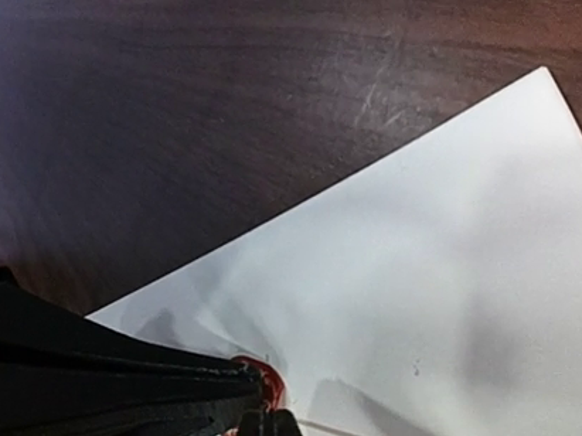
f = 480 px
[request] Find the depth of the surface at <490, 433>. Use millimetres. A rough figure will do.
[reply] 95
[request] the depth at the surface at <431, 104>? Use millimetres. A rough figure will do.
[reply] 109
[request] how far away is the surface at <431, 104> from the surface at <27, 71>
Use millimetres. A rough figure will do.
[reply] 301
[request] Can you tell me which is farther away, the surface at <17, 146> or the surface at <504, 77>?
[reply] surface at <17, 146>
[request] The surface at <282, 34>: less than 200 mm from camera? (Y/N)
[reply] Y
[request] the depth at the surface at <405, 167>? Use millimetres. A rough figure will do.
[reply] 113
[request] how far away is the surface at <27, 71> from the camera in this shot
Use millimetres. A rough figure will do.
[reply] 297
[request] The surface at <405, 167> from the surface at <504, 77>, distance? Use millimetres. A rough figure will do.
[reply] 32
